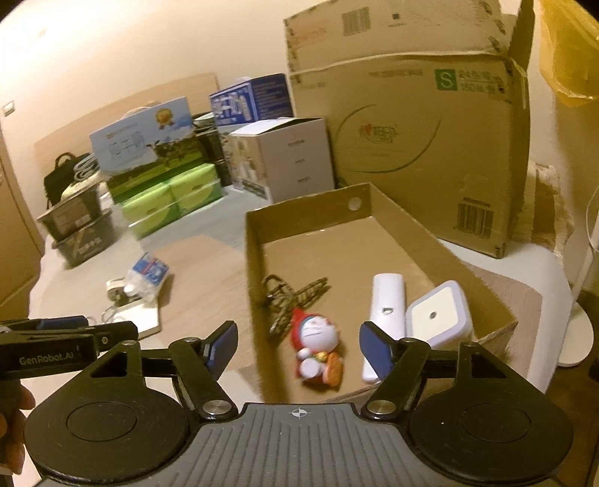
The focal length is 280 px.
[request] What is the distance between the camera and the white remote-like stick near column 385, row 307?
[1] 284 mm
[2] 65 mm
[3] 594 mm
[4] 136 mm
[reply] [1] 284 mm
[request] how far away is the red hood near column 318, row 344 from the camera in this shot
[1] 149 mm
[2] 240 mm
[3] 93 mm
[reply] [2] 240 mm
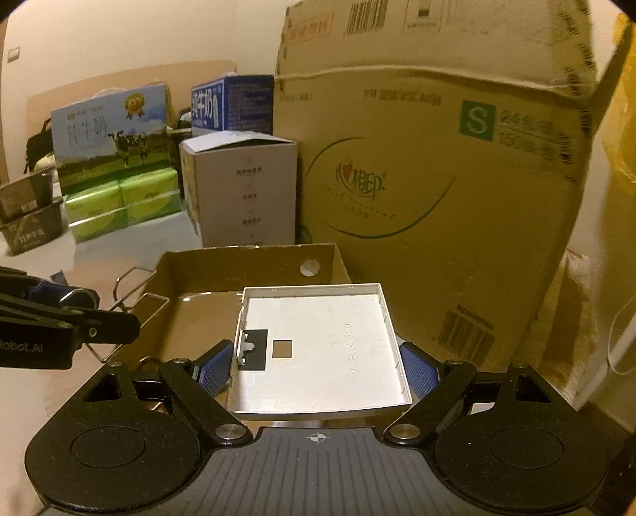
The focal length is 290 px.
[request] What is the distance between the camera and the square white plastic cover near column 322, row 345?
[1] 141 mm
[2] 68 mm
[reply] [1] 141 mm
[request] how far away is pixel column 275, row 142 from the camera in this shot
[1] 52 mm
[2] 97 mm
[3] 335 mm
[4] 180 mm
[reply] [3] 335 mm
